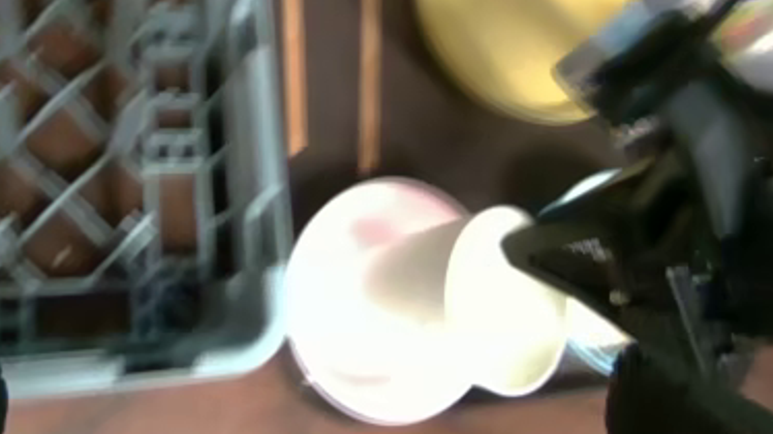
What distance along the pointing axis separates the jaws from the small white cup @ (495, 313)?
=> 149 mm.
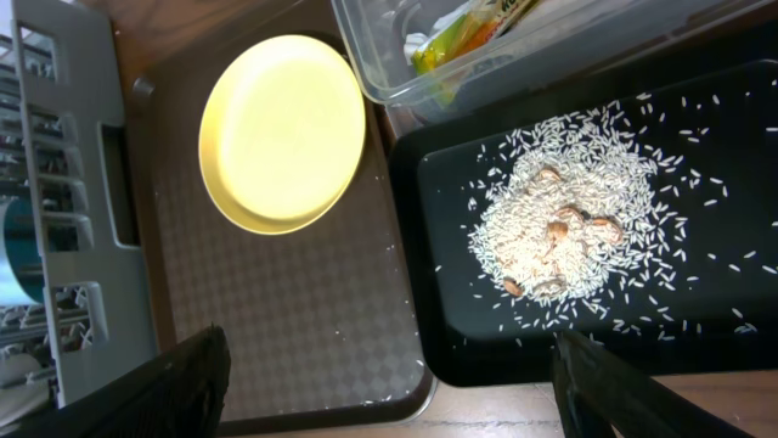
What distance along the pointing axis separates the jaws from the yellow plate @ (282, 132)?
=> 307 mm.
